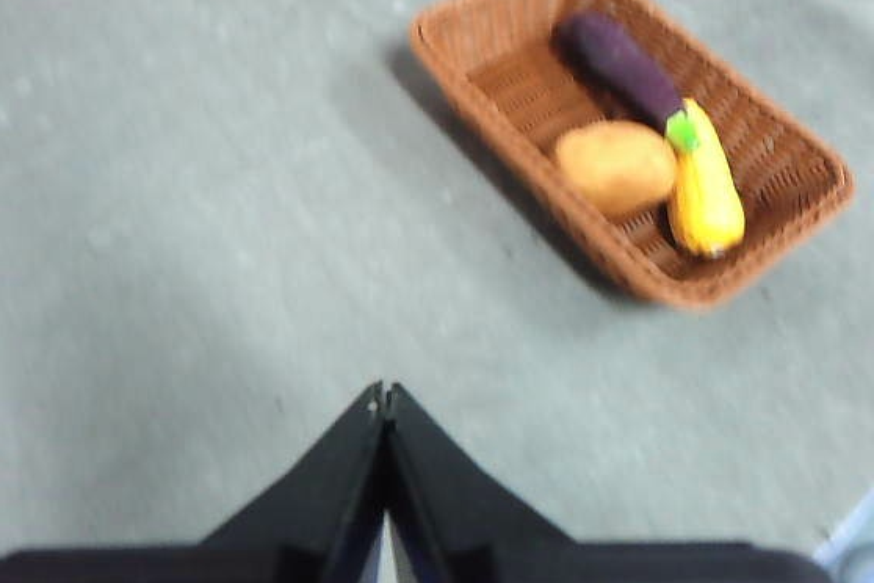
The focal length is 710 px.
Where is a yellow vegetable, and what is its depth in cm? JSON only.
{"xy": [705, 188], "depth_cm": 48.8}
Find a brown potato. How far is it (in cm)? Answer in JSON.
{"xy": [616, 166], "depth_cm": 48.4}
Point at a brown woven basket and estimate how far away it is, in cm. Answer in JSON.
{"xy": [498, 65], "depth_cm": 60.1}
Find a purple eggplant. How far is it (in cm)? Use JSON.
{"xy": [622, 61], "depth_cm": 54.6}
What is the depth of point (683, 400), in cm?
45.9
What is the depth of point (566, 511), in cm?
41.4
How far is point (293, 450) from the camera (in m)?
0.418
